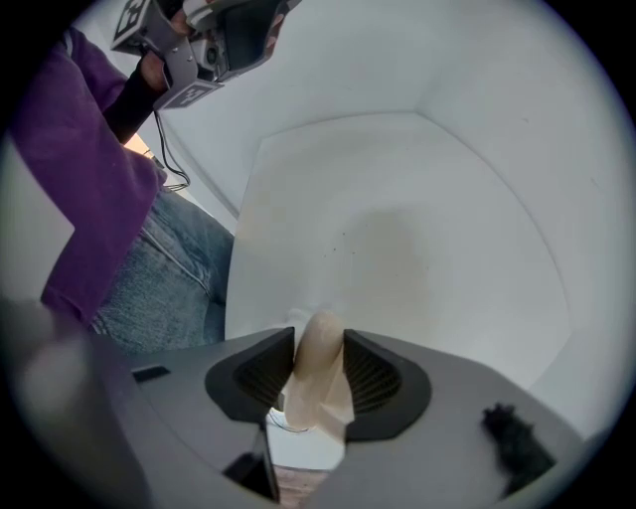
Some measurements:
3D dist the spot at pixel (280,227) to the spot at pixel (209,371)	206 mm
the spot at pixel (358,274) to the spot at pixel (309,119) straight line	504 mm
lens-to-spot at pixel (280,227) distance	229 mm
range the spot at pixel (416,198) to the spot at pixel (260,121)	518 mm
the spot at pixel (416,198) distance from viewpoint	194 mm
farther object (the spot at pixel (260,121) | the spot at pixel (209,371))	the spot at pixel (260,121)
